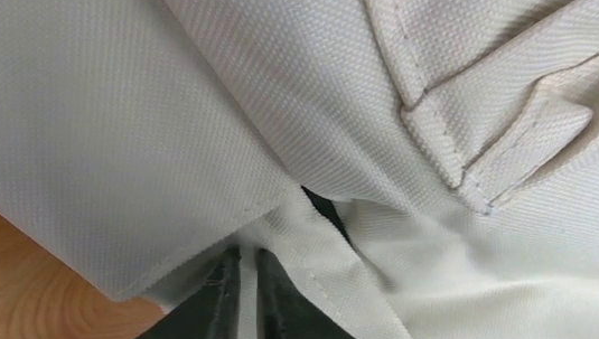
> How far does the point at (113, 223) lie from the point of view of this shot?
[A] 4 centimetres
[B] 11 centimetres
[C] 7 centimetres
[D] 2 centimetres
B
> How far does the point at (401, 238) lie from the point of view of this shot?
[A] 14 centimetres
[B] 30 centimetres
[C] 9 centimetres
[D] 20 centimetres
A
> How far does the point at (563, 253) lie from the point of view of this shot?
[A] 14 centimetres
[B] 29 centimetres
A
